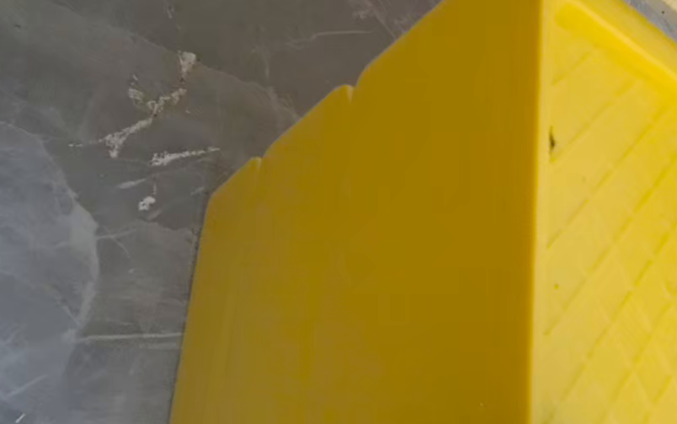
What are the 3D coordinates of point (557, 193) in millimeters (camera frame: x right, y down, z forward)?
(36, -3, 86)

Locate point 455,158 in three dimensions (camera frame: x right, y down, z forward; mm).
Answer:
(22, -9, 101)

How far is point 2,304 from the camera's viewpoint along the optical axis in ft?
0.835

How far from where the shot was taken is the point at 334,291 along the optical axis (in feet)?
0.431

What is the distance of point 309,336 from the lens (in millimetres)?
138

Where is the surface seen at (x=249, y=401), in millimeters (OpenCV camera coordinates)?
(-23, 50, 167)

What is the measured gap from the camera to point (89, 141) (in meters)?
0.278

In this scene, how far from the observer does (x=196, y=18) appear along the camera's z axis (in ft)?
1.008

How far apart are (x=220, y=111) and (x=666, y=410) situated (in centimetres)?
25.3

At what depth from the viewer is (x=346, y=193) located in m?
0.138

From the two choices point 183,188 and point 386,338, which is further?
point 183,188

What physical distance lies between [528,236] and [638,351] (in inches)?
1.32

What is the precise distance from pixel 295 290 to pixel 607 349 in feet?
0.282

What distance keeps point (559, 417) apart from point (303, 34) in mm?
283

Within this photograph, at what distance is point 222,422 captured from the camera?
0.619 feet

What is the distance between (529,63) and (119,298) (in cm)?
22.4

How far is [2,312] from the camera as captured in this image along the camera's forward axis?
25.4 centimetres

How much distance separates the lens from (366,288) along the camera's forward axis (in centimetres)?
11.8

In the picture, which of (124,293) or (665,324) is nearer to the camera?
(665,324)

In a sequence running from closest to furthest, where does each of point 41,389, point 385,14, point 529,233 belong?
point 529,233
point 41,389
point 385,14

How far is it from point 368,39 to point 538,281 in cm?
29.0

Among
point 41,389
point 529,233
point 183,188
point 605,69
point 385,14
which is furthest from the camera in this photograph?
point 385,14

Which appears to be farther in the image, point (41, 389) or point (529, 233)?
point (41, 389)
